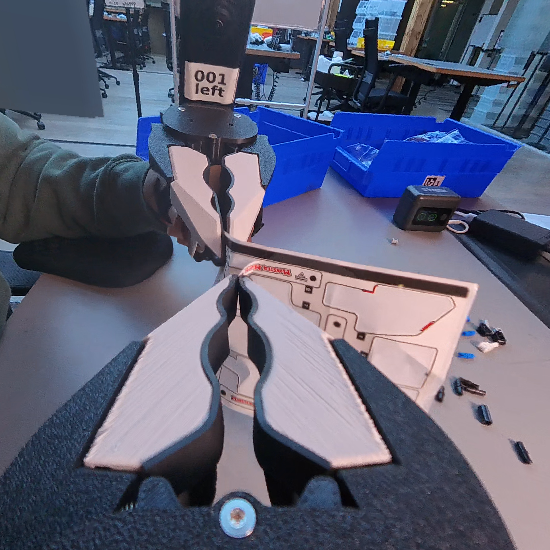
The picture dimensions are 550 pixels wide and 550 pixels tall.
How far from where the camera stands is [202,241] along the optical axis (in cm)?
18.4

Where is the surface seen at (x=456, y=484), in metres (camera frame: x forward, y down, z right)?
(0.060, 0.040, 0.034)

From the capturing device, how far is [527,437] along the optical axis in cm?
26.9

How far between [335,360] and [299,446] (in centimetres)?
3.0

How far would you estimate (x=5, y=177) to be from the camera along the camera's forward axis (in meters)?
0.33

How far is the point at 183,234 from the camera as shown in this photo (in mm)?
275

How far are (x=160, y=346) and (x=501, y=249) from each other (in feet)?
1.96

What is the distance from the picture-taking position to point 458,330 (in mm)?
148

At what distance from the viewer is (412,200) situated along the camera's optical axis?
53.1 cm

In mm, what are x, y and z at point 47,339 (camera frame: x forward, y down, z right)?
(269, 59, -210)

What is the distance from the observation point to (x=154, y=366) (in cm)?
8.1

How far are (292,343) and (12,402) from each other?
25.1cm

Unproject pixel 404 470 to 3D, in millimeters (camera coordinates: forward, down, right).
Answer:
(62, 39, 25)

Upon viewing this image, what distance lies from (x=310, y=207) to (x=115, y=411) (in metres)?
0.55

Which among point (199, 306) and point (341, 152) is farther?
point (341, 152)

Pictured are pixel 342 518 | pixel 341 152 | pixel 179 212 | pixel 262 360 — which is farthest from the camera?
pixel 341 152

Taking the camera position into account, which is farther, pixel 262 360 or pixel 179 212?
pixel 179 212

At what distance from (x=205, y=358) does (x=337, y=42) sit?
5056 mm

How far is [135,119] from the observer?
11.979 feet

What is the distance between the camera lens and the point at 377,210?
0.61 m

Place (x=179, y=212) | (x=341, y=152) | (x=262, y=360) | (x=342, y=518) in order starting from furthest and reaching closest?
(x=341, y=152), (x=179, y=212), (x=262, y=360), (x=342, y=518)
